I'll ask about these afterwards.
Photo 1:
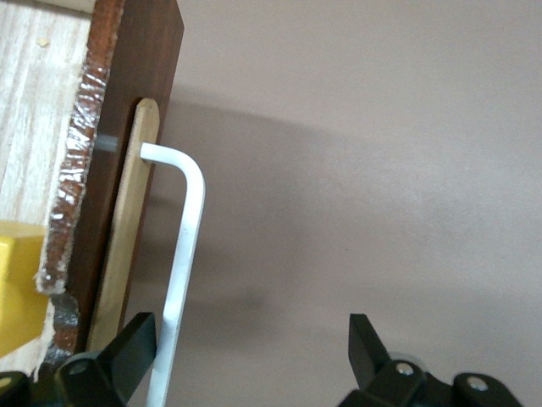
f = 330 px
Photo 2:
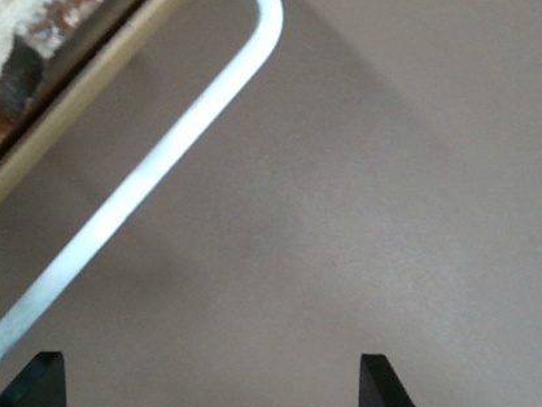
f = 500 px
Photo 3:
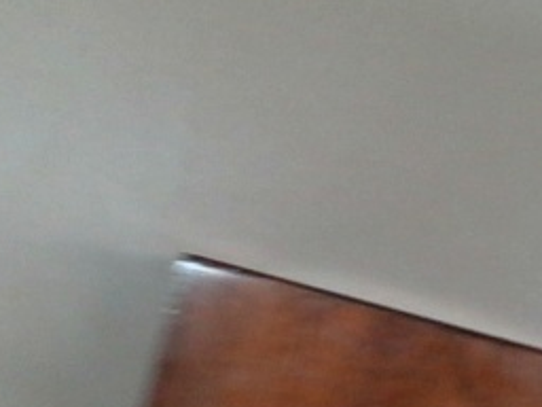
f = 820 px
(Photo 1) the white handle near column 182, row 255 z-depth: 14.1 cm
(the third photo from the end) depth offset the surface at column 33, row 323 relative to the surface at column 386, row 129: -16.3 cm
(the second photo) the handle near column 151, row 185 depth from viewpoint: 13.6 cm
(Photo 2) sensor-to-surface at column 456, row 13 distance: 31.8 cm
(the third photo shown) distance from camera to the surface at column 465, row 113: 62.0 cm
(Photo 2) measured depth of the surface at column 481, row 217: 32.6 cm
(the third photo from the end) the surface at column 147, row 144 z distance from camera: 14.4 cm
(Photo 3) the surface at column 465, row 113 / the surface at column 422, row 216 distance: 8.4 cm
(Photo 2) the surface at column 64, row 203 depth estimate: 27.5 cm
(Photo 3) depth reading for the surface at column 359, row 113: 63.2 cm
